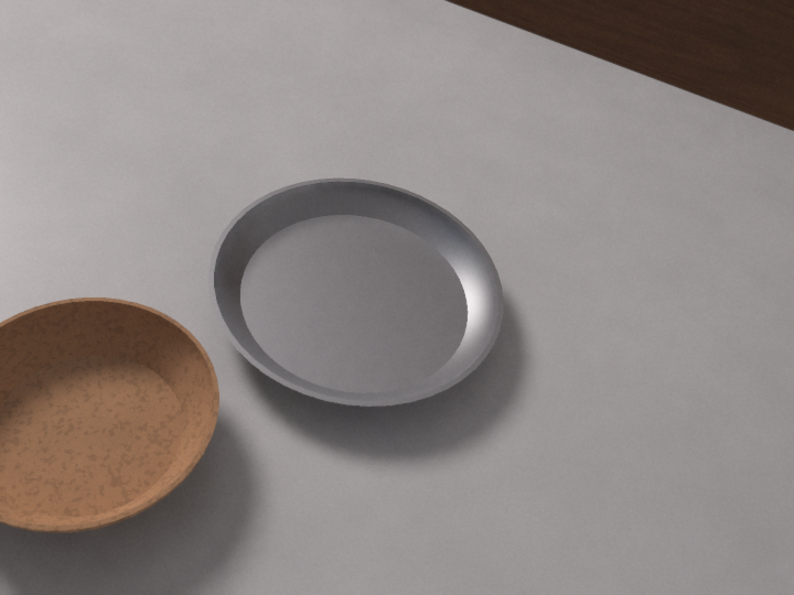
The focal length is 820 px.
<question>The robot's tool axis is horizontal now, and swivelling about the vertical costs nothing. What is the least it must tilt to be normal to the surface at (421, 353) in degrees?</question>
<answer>Around 90 degrees</answer>
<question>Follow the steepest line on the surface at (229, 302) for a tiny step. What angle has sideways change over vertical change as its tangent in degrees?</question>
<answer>Around 49 degrees</answer>
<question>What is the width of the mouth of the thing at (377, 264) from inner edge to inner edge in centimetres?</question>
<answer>Around 13.5 cm</answer>
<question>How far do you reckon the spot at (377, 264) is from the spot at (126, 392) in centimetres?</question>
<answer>Around 13.6 cm</answer>
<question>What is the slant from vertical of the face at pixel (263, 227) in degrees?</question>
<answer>Around 50 degrees</answer>
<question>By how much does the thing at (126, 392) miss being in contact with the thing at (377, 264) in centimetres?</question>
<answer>Around 1.5 cm</answer>
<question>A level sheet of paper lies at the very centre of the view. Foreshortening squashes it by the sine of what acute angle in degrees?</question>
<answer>Around 49 degrees</answer>
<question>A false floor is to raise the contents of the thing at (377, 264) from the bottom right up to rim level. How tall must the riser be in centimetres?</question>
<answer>Around 1.3 cm</answer>
